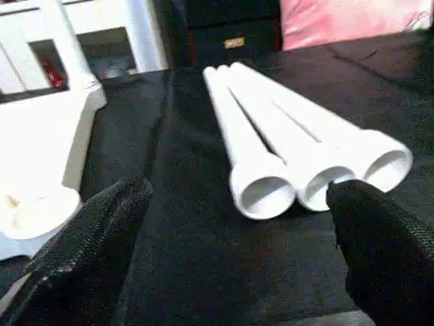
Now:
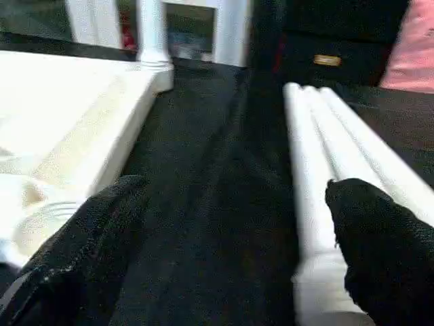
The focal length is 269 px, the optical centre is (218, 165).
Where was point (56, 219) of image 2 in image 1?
[44, 209]
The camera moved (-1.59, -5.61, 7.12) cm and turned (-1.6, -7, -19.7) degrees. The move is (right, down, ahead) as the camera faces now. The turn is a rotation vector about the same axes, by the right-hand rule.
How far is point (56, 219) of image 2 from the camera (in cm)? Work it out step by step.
Same point in image 1: (44, 209)
Lens distortion: small
Without the rotation = (44, 209) rotated by (1.6, 7, 19.7) degrees = (84, 147)
Shift in y = 147 - 219 = -72 px
Pixels from centre = 147 - 165 = -18 px
Depth = (focal length · move down - pixels from centre · move ahead) / shift = (269 · (-5.61) - (-18) · 7.12) / (-72) = (-1509.09 - (-128.16)) / (-72) = -1380.93 / (-72) = 19.2 cm
